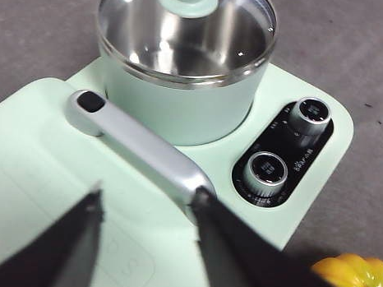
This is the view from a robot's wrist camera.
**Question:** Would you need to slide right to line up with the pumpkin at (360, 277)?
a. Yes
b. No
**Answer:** a.

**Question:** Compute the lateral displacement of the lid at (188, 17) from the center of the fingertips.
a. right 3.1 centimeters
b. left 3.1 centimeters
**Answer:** a.

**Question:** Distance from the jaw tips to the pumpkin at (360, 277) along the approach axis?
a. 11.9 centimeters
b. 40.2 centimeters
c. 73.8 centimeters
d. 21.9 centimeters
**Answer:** a.

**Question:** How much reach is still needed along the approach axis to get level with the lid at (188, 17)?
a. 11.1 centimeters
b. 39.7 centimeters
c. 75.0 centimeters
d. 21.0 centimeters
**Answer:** d.

